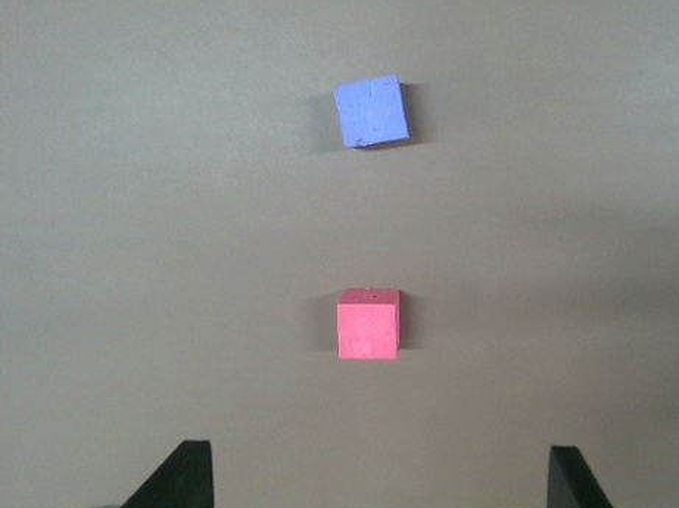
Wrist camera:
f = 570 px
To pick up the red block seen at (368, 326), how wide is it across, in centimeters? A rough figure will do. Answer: Maybe 6 centimeters.
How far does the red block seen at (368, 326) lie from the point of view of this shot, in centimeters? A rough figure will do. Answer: It's 59 centimeters away.
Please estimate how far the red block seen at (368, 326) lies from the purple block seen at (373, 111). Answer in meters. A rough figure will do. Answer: I'd say 0.21 meters.
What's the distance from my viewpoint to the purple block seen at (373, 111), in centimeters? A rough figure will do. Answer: The depth is 54 centimeters.
